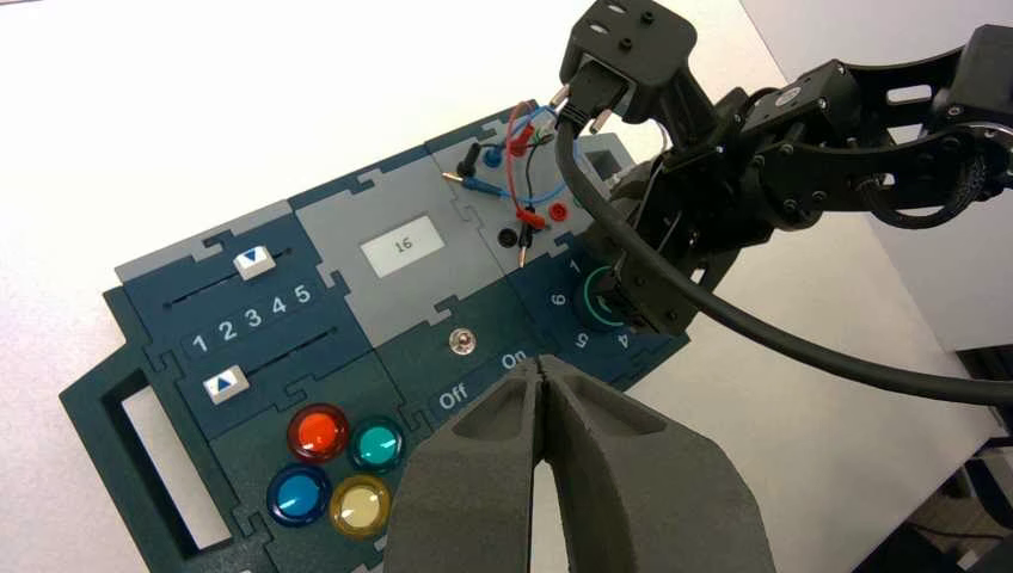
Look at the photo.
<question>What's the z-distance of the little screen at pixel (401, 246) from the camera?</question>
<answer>33.8 centimetres</answer>
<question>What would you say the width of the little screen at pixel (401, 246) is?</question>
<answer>2.6 centimetres</answer>
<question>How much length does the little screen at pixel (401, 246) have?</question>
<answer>4.9 centimetres</answer>
